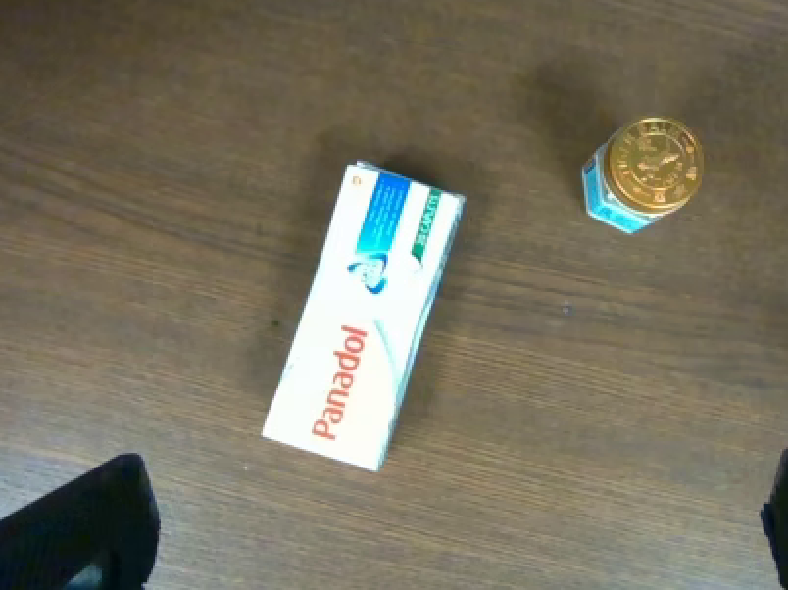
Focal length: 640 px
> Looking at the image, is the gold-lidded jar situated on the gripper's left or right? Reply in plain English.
From the hand's current position, the gold-lidded jar is to the right.
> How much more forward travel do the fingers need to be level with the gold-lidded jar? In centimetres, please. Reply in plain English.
Measured along the approach axis, the fingertips are short of the gold-lidded jar by 17.5 cm.
